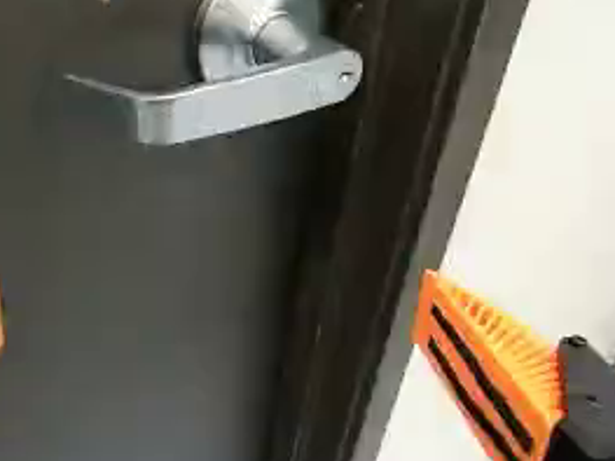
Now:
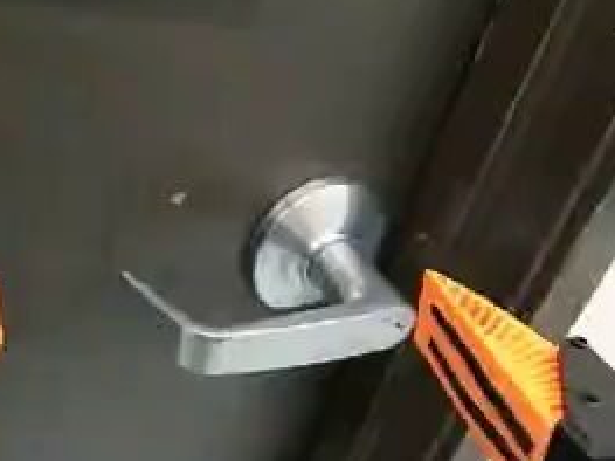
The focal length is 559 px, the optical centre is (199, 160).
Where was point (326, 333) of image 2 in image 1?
[278, 84]
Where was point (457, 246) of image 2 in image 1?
[392, 9]
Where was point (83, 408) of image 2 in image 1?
[67, 239]
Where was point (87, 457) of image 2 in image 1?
[86, 291]
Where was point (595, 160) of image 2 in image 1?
out of view
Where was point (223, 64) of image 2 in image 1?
out of view
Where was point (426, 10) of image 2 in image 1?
out of view
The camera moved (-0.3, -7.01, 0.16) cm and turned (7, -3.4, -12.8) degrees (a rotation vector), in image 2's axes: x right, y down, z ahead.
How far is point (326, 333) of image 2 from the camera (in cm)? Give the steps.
In image 1: (278, 84)
Lens distortion: small
Corrected for the turn = (278, 84) rotated by (-7, 3.4, 12.8) degrees = (319, 175)
Shift in y = 175 - 333 = -158 px
Pixels from centre = 175 - 160 = 15 px
Depth = (focal length * move down - pixels from centre * move ahead) / shift = (559 * (-7.01) - 15 * 0.16) / (-158) = (-3918.59 - 2.4) / (-158) = -3920.99 / (-158) = 24.8 cm
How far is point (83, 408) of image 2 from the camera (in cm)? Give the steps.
In image 1: (67, 239)
Lens distortion: small
Corrected for the turn = (67, 239) rotated by (-7, 3.4, 12.8) degrees = (77, 280)
Shift in y = 280 - 408 = -128 px
Pixels from centre = 280 - 160 = 120 px
Depth = (focal length * move down - pixels from centre * move ahead) / shift = (559 * (-7.01) - 120 * 0.16) / (-128) = (-3918.59 - 19.2) / (-128) = -3937.79 / (-128) = 30.8 cm
